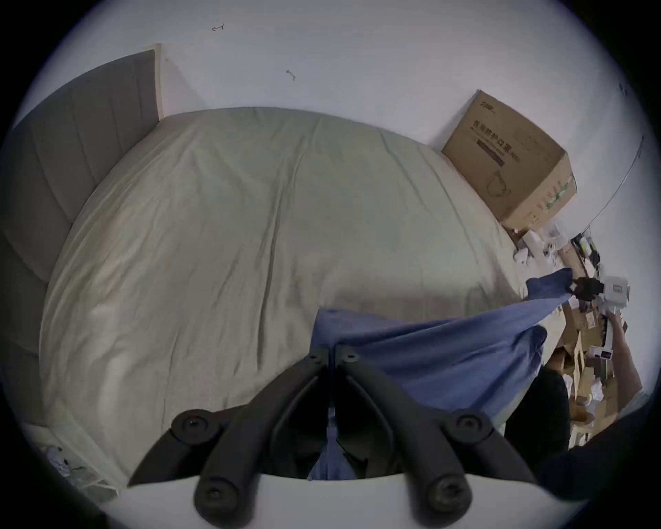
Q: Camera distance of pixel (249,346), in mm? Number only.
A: 201
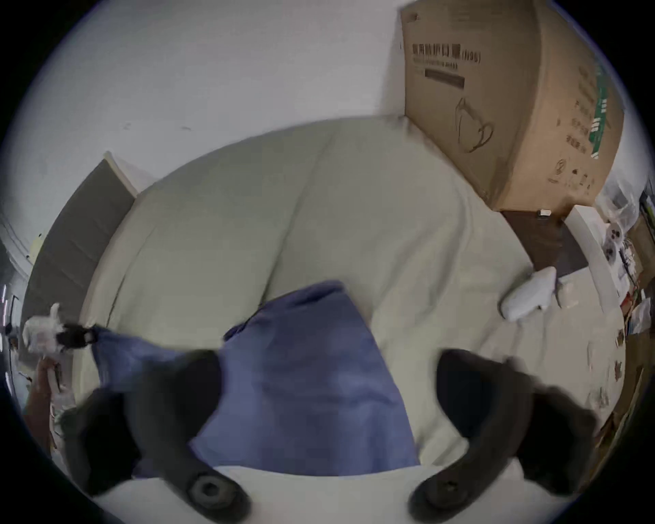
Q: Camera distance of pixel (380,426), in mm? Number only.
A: 143
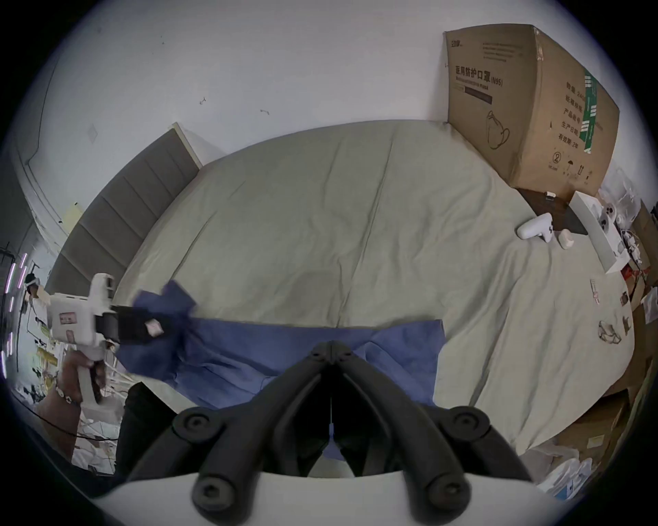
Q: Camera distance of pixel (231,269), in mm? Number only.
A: 388
